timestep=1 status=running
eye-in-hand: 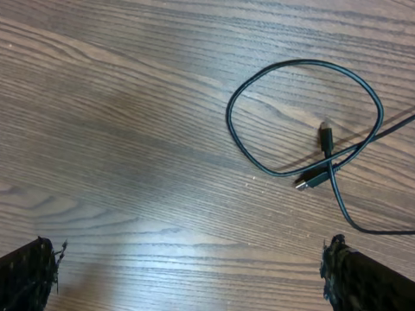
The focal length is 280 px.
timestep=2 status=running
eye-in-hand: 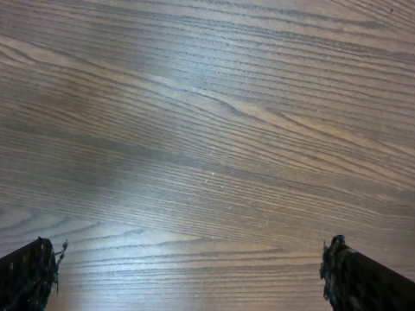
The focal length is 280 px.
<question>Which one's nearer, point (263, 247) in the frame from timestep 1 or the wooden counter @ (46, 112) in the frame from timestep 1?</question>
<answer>wooden counter @ (46, 112) in the frame from timestep 1</answer>
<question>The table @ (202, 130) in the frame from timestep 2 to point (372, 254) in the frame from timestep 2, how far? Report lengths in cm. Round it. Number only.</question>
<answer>31</answer>
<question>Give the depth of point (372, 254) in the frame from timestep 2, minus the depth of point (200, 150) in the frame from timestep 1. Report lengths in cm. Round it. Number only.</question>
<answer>11</answer>
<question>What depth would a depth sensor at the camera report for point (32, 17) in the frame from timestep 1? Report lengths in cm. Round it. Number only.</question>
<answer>25</answer>
